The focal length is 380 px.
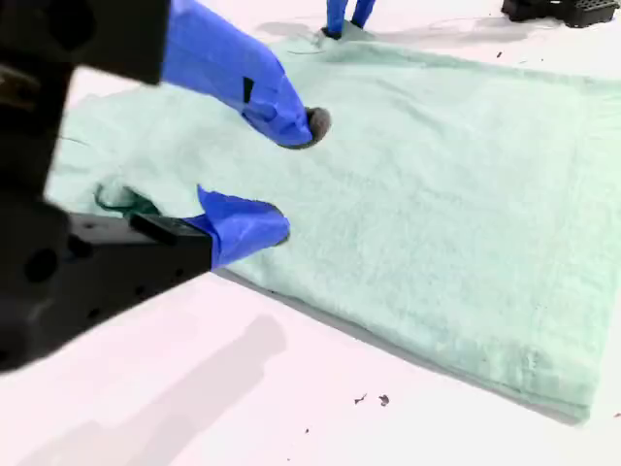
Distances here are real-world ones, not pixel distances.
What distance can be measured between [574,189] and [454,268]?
3.83 inches

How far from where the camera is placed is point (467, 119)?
28.2cm

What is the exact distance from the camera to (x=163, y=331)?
0.21 metres

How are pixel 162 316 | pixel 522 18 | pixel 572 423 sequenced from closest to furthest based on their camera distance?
pixel 572 423 < pixel 162 316 < pixel 522 18

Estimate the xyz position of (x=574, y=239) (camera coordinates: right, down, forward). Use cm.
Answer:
(14.5, 0.1, 21.0)

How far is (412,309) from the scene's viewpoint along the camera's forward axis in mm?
198

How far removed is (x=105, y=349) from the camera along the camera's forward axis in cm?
20.7

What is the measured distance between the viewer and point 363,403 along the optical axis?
0.565 ft

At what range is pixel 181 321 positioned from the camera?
213 millimetres

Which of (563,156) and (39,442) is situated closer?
(39,442)

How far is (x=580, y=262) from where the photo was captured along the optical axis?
0.20m

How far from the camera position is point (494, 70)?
31.6cm

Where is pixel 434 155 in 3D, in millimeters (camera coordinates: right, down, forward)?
(83, -57, 263)

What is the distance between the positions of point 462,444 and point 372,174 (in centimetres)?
16.5

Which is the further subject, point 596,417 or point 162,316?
point 162,316

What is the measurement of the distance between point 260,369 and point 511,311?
0.13 metres

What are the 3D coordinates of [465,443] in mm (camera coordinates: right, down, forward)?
(63, 84, 156)

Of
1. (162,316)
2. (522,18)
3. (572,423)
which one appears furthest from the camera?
(522,18)

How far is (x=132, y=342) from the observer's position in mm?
208

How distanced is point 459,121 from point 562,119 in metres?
0.07

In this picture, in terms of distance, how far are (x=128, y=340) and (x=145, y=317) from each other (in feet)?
0.05

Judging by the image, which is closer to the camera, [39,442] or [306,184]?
[39,442]

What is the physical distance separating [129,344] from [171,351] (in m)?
0.03
